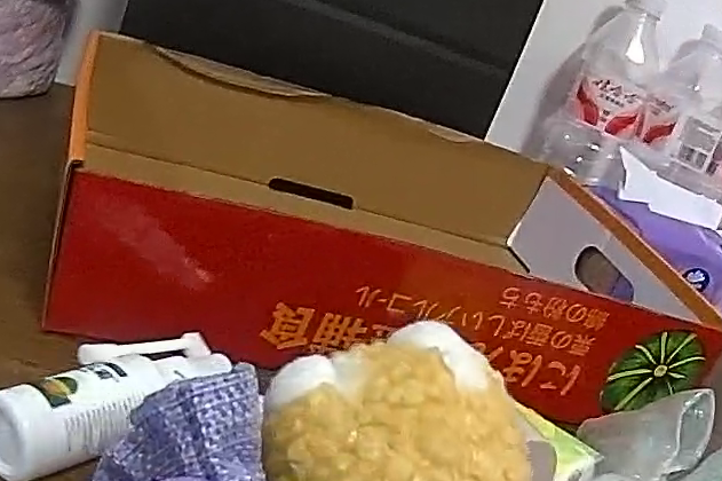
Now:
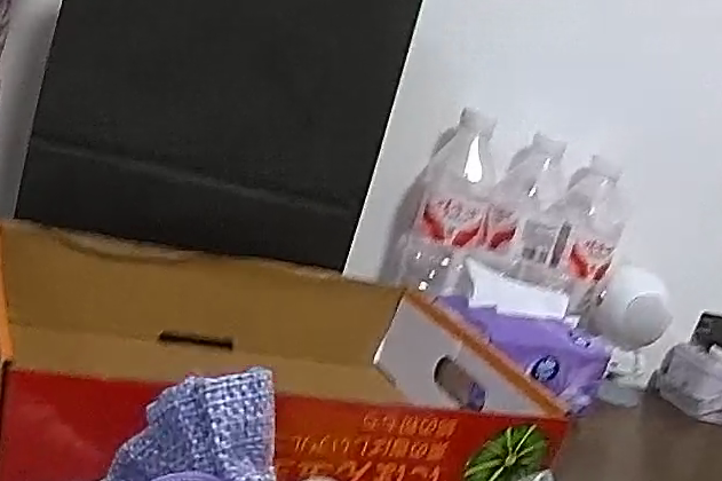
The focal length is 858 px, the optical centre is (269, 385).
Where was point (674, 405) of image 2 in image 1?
out of view
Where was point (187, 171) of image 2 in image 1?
[320, 1]
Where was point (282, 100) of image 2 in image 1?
out of view
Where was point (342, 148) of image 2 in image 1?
out of view
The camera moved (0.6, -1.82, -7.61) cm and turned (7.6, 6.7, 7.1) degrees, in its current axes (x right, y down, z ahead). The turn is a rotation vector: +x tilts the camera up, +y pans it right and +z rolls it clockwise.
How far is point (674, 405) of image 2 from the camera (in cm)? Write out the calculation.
Match in image 1: out of view, so can't triangulate
Depth ≈ 86.7 cm
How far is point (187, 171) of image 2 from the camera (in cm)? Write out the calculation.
Match in image 1: (320, 1)
Lens distortion: too large to triangulate
Depth ≈ 61.2 cm
